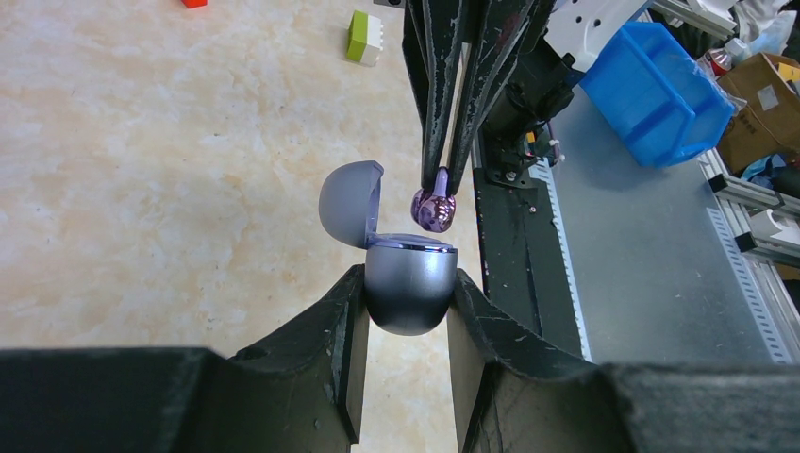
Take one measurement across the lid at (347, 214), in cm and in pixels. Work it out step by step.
Physical size ≈ 2.5 cm
Edges: (344, 243), (353, 162)
Apparent size = √((353 - 344)² + (243 - 162)²) = 81 px
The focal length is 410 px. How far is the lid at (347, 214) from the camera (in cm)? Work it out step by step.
Distance = focal length × physical size / apparent size = 410 × 2.5 / 81 = 12.7 cm
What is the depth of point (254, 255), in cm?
37.2
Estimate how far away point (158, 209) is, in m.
0.358
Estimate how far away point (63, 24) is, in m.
0.410
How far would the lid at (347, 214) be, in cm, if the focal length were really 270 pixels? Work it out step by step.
Distance = focal length × physical size / apparent size = 270 × 2.5 / 81 = 8.3 cm
